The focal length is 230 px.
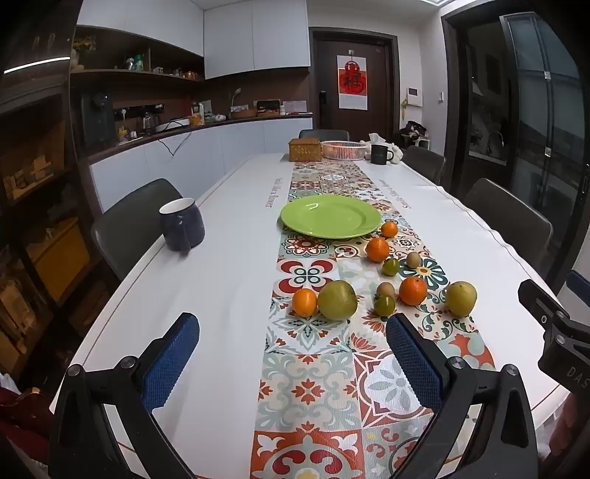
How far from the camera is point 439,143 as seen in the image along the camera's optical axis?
166.8 centimetres

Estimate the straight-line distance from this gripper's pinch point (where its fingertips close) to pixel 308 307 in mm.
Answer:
139

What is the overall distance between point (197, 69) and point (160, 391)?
2607 mm

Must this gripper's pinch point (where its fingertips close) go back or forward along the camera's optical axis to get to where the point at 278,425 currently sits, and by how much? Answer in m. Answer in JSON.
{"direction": "forward", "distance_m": 0.034}

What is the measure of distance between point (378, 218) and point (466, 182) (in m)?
2.017

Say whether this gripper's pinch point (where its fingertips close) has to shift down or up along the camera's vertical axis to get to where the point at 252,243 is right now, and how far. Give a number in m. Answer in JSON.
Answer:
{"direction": "up", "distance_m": 0.049}

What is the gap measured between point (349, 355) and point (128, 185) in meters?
1.149

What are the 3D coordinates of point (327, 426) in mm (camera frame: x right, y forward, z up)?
(32, 161, -162)

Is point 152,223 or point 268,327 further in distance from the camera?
point 152,223

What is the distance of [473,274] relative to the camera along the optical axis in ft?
1.037

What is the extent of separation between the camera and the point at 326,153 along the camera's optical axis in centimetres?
110.9

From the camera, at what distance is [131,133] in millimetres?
1052

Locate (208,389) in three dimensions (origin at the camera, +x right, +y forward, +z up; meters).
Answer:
(-0.088, 0.195, -0.146)

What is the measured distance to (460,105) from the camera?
127.6 centimetres

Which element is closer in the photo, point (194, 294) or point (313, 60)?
point (194, 294)

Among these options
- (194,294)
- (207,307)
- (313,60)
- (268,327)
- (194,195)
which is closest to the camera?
(268,327)

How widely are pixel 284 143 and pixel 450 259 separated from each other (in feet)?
6.458

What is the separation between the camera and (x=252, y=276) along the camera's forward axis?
1.155 ft

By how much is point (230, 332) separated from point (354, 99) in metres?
2.647

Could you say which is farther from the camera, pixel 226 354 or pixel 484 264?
pixel 484 264

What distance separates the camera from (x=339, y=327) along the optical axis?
0.860 ft

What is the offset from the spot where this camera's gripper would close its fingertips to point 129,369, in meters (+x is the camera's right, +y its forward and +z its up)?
(-0.059, -0.073, -0.008)

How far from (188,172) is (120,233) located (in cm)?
117.1

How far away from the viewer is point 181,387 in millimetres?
193

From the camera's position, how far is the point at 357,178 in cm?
78.4

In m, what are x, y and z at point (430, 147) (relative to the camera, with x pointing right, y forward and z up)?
(1.425, 1.844, 1.061)

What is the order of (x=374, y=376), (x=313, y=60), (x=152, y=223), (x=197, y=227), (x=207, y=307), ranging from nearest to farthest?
(x=374, y=376)
(x=207, y=307)
(x=197, y=227)
(x=152, y=223)
(x=313, y=60)
